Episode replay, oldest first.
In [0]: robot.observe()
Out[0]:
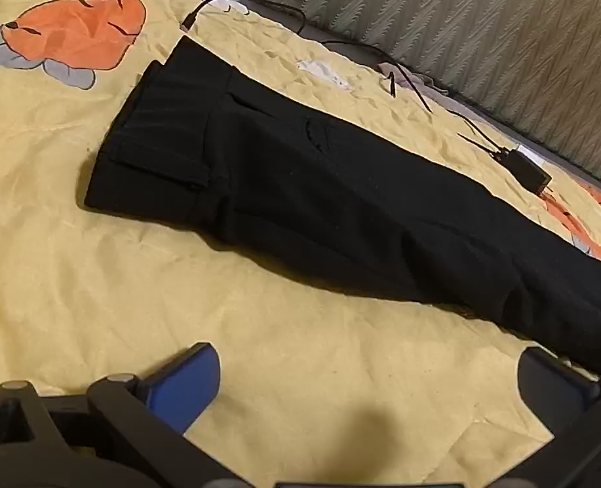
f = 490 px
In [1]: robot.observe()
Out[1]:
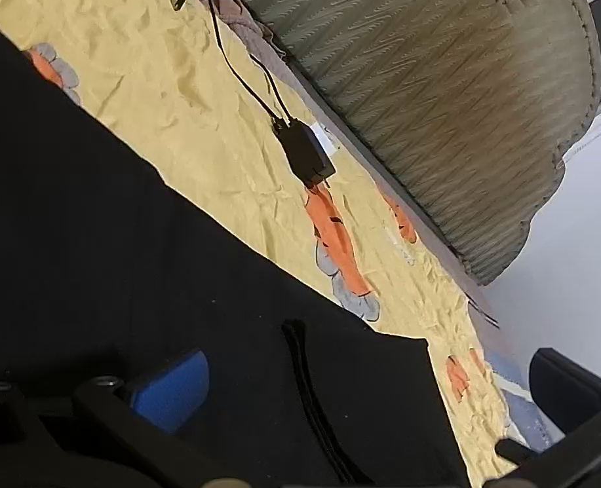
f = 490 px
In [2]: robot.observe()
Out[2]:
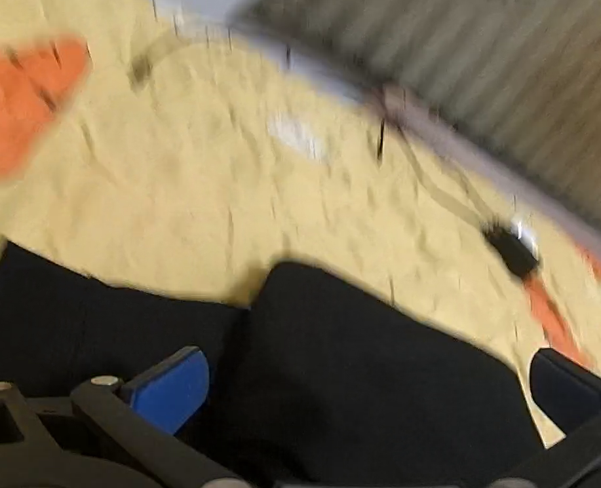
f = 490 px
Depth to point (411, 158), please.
63.4 cm.
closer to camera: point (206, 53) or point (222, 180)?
Point (222, 180).
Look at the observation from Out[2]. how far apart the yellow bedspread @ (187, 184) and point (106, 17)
23.9 cm.
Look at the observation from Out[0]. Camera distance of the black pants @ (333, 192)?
23.2 cm.
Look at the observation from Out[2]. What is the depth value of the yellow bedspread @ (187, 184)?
32.7 cm.
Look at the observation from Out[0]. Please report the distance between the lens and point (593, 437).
6.8 cm.
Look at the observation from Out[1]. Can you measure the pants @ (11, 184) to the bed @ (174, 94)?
22.2 cm.
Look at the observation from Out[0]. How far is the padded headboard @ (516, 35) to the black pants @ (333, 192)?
112.6 cm.
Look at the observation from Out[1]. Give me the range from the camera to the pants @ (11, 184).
14.5 cm.
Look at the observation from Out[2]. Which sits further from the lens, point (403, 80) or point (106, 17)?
Point (403, 80).
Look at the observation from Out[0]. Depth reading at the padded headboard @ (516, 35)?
108.3 cm.
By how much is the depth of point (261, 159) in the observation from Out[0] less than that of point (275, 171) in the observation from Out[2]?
17.7 cm.
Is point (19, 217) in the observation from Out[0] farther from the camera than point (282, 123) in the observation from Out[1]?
No.
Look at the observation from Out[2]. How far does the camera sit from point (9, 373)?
14.9 cm.
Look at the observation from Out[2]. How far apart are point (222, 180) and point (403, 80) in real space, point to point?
77.0 cm.
